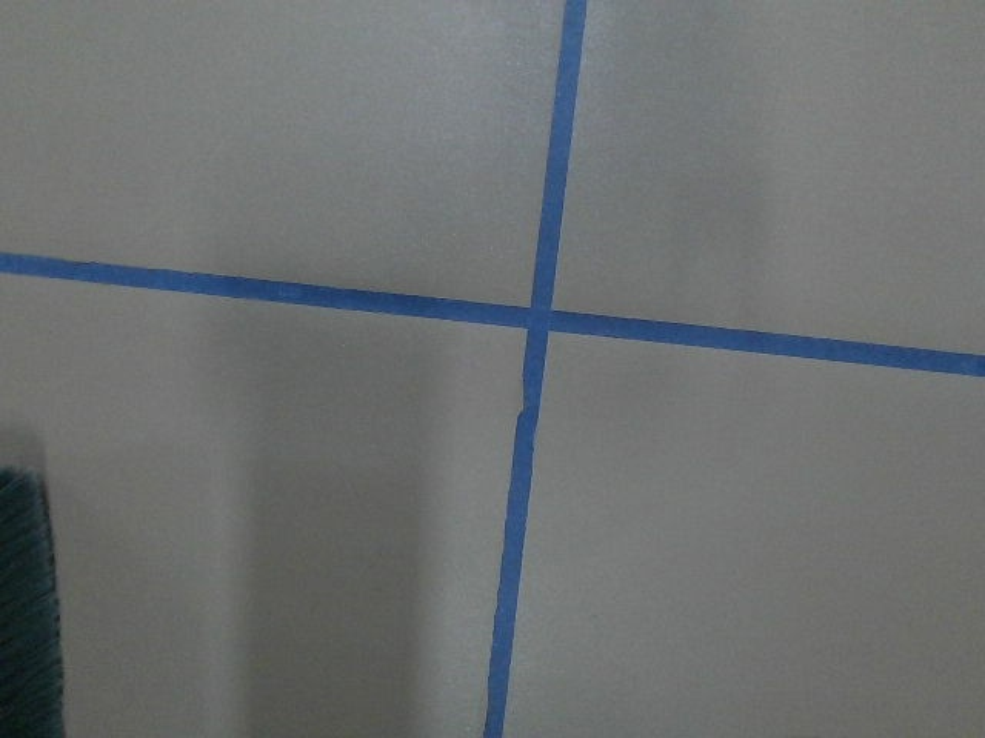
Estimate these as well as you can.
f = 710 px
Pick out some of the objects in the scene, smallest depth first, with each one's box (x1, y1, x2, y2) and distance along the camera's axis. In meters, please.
- blue tape: [483, 0, 586, 738]; 0.329 m
- blue tape: [551, 311, 985, 377]; 0.333 m
- blue tape: [0, 252, 529, 327]; 0.337 m
- dark green fabric object: [0, 469, 65, 738]; 0.344 m

